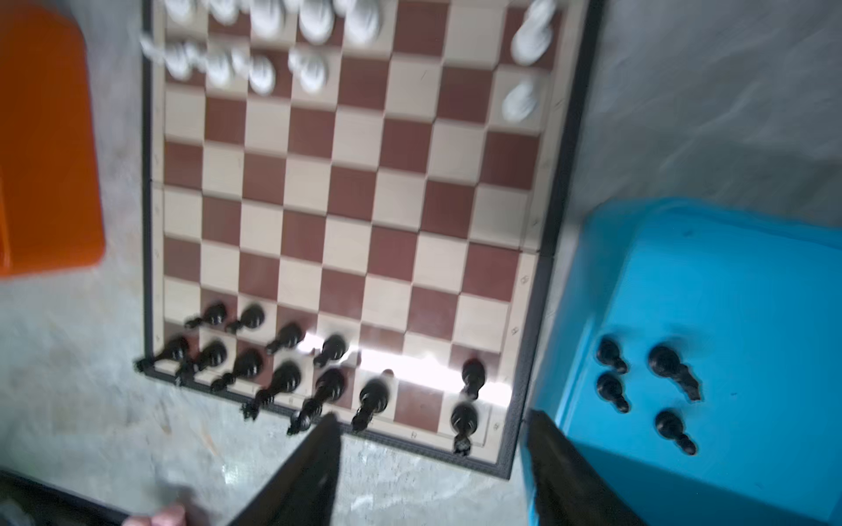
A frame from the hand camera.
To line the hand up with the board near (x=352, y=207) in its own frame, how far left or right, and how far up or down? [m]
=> Left 0.049 m, then up 0.030 m.
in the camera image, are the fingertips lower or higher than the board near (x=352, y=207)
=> Lower.
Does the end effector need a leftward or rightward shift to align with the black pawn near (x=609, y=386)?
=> Right.
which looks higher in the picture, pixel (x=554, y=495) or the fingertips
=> The fingertips.
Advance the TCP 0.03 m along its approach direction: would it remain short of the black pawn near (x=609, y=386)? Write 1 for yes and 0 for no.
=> 1
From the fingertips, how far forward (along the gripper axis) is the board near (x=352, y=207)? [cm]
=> 12.2 cm.
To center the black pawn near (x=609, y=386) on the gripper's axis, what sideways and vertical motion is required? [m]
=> Right 0.111 m, then down 0.061 m.
